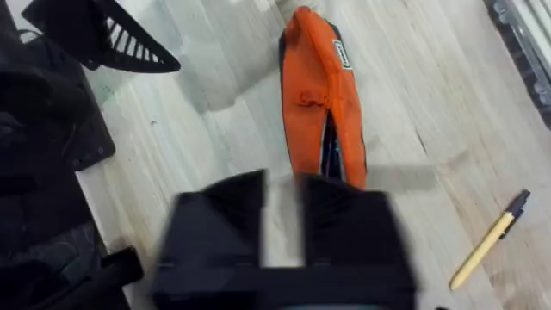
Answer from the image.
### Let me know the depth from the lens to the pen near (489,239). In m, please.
approximately 0.375 m

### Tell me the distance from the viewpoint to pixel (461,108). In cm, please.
approximately 39.0 cm

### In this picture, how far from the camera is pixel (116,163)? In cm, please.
approximately 44.7 cm

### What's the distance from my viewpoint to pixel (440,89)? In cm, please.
approximately 39.4 cm

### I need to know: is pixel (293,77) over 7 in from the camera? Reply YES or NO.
YES

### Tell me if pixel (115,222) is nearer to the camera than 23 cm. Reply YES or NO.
NO

